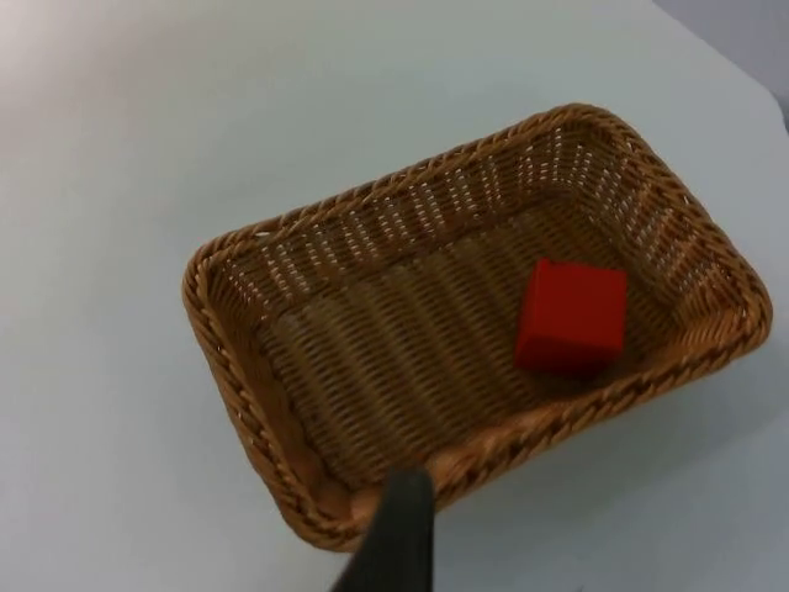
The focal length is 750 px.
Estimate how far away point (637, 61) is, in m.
0.60
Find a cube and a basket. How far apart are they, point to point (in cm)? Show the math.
Cube: at (571, 316), depth ~ 40.4 cm
Basket: at (248, 406), depth ~ 37.9 cm
Gap in the image plane ~ 17.5 cm
Depth gap = 40.4 - 37.9 = 2.5 cm
Distance = sqrt(gap in the image plane**2 + depth gap**2) = sqrt(17.5**2 + 2.5**2) = 17.7 cm
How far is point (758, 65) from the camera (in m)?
0.58
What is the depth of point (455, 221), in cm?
48.5
